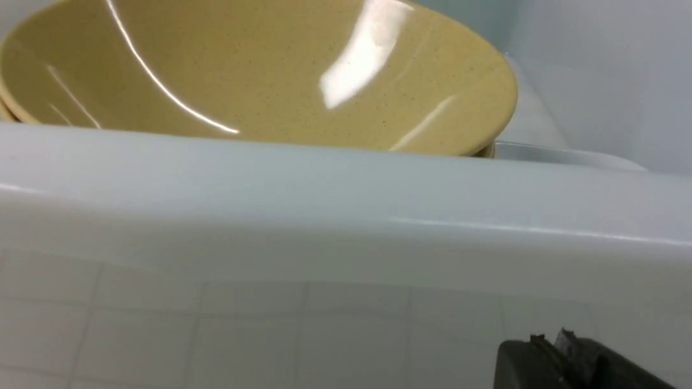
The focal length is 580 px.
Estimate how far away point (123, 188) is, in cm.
11.3
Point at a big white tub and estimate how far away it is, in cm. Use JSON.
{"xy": [330, 331], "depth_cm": 16.7}
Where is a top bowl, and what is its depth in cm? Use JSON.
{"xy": [365, 74], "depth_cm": 33.9}
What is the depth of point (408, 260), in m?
0.116
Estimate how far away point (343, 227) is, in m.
0.112
